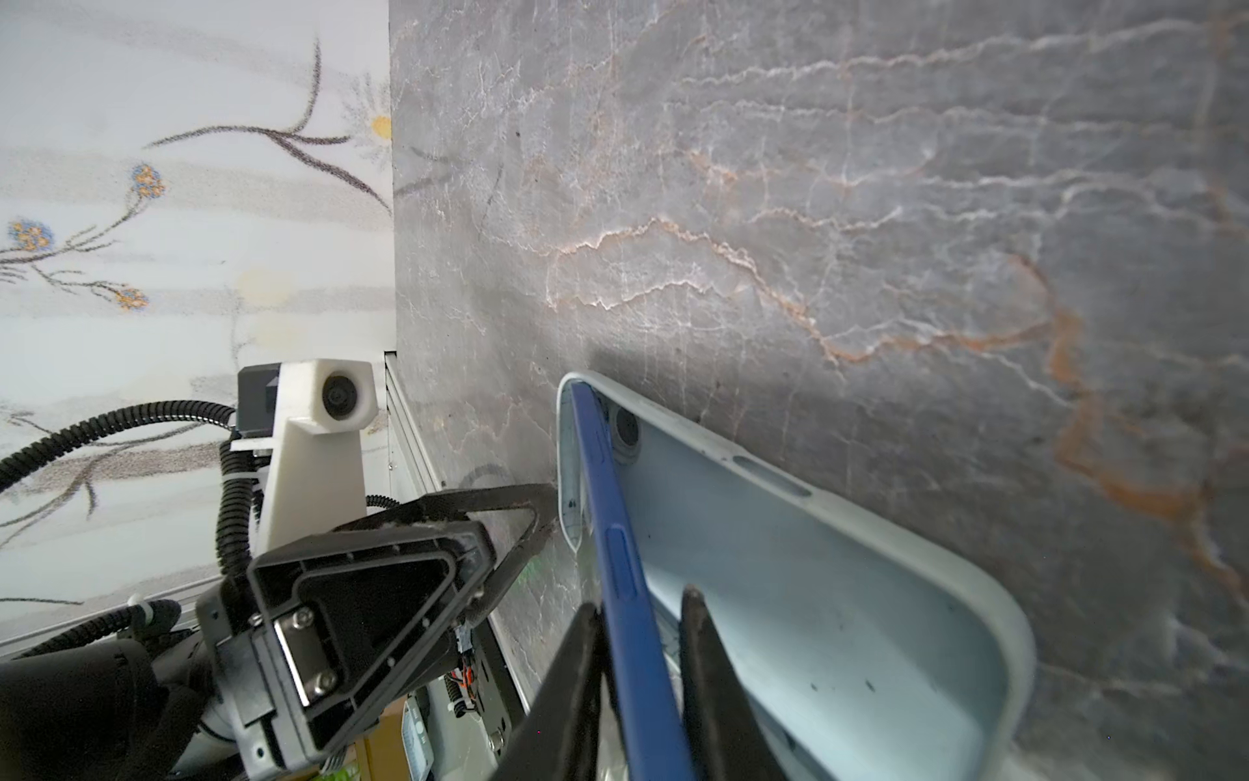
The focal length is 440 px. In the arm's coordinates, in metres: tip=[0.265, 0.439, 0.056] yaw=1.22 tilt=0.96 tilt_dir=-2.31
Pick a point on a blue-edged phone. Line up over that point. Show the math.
Blue-edged phone: pixel (656, 746)
Going straight down, the gripper lands at: (763, 555)
Offset right in the image ≈ 0.029 m, after correcting for the viewing angle (in raw pixels, the point is left of the landing spot)
Offset up in the image ≈ 0.009 m, after correcting for the viewing angle (in raw pixels, the point is below the landing spot)
Image right, in the arm's axes = (cos(yaw), sin(yaw)) = (cos(1.22), sin(1.22)) = (0.344, 0.939)
Image up, in the arm's axes = (-sin(yaw), cos(yaw)) = (-0.939, 0.344)
Move = offset right × image right + offset up × image up = 0.029 × (0.344, 0.939) + 0.009 × (-0.939, 0.344) = (0.002, 0.030) m
Goal = tip + move = (0.265, 0.439) + (0.002, 0.030) = (0.267, 0.469) m
Distance to move = √(0.002² + 0.030²) = 0.030 m
Lined up already (within 0.02 m)? 0.030 ≥ 0.02, so no
